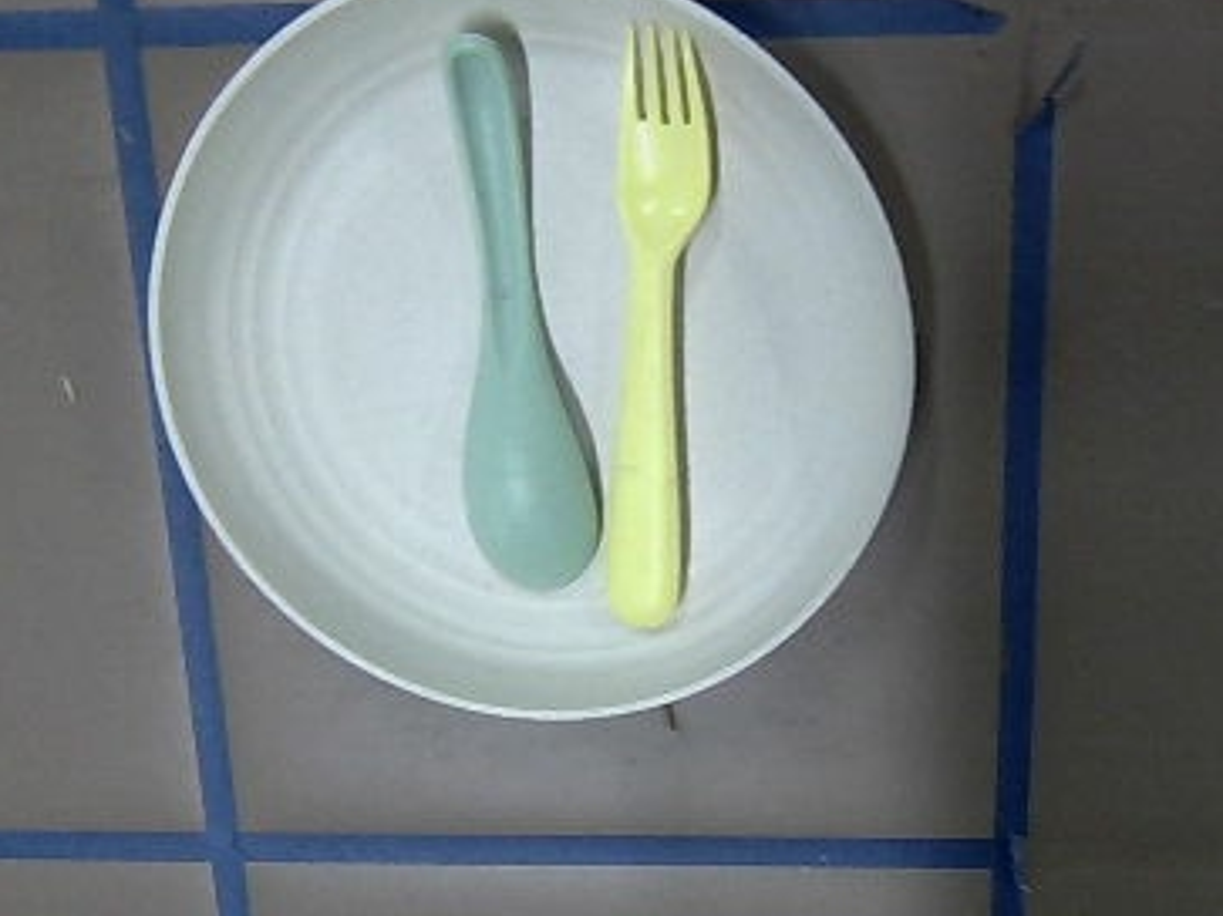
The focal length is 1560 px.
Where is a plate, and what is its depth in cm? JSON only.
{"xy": [318, 240], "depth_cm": 42.7}
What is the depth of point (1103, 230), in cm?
42.1
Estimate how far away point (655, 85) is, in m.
0.402
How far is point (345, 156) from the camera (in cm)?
41.8
